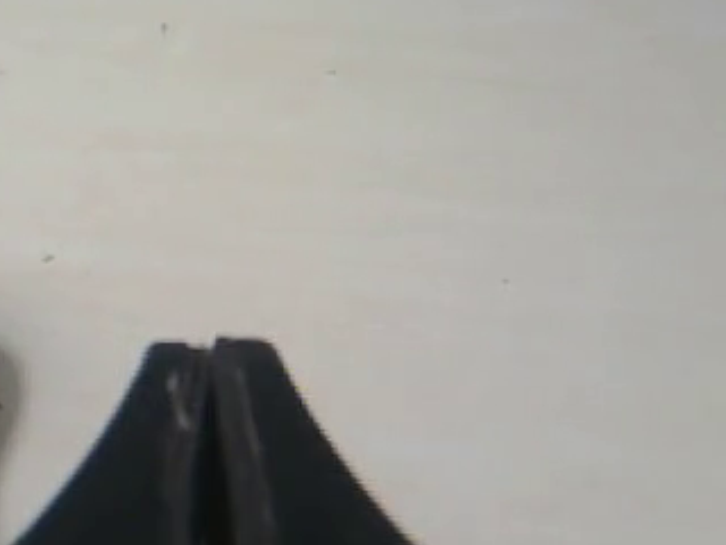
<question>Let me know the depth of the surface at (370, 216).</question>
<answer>0.428 meters</answer>
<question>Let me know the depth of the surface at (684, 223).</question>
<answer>0.444 meters</answer>
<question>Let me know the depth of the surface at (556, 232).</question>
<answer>0.433 meters</answer>
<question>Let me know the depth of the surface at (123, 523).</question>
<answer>0.082 meters</answer>
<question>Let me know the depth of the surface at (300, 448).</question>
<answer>0.095 meters</answer>
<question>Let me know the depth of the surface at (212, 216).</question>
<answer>0.418 meters</answer>
